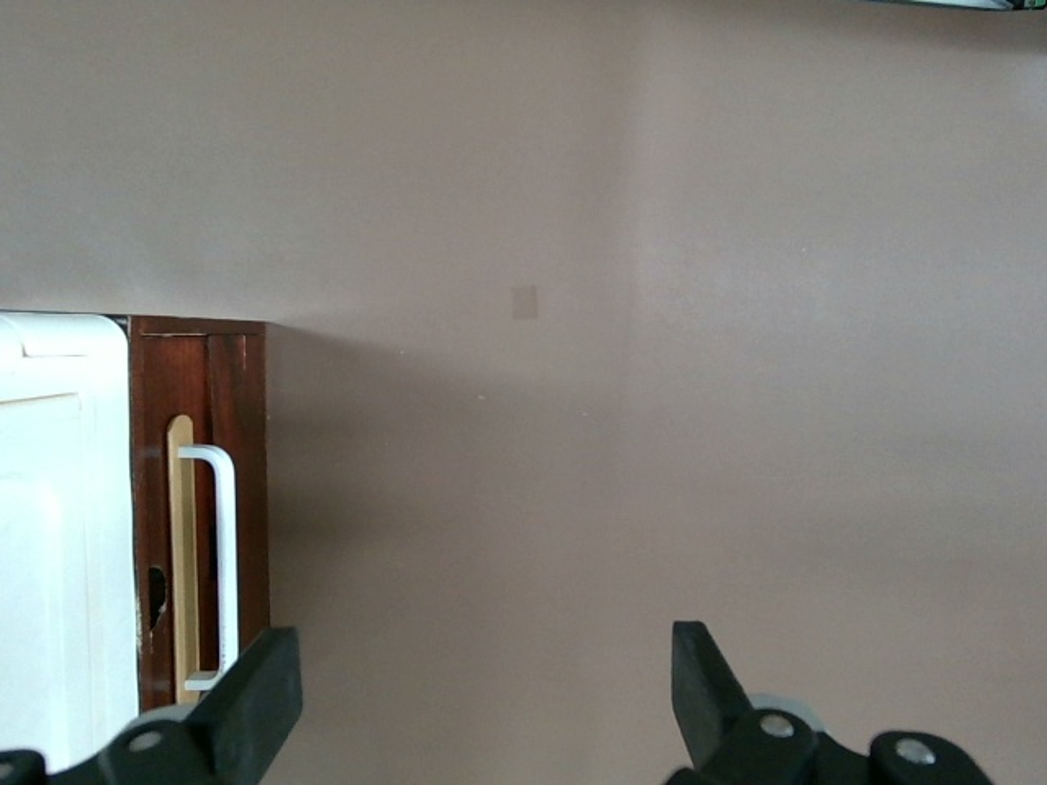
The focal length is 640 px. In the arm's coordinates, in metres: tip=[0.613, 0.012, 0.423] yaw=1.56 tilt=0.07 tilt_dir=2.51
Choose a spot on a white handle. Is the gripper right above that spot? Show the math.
White handle: pixel (216, 457)
Going straight down, the gripper lands at: (494, 409)
Offset right in the picture ≈ -0.181 m
Offset up in the picture ≈ -0.009 m
Picture right, in the arm's axes = (cos(yaw), sin(yaw)) = (cos(1.56), sin(1.56)) = (0.011, 1.000)
Picture up, in the arm's axes = (-sin(yaw), cos(yaw)) = (-1.000, 0.011)
Move = offset right · picture right + offset up · picture up = -0.181 · (0.011, 1.000) + (-0.009) · (-1.000, 0.011) = (0.007, -0.181) m
New position = tip + move = (0.613, 0.012) + (0.007, -0.181) = (0.620, -0.169) m
Length of the move = √(0.007² + (-0.181)²) = 0.181 m
Lined up (within 0.02 m)? 0.181 ≥ 0.02, so no
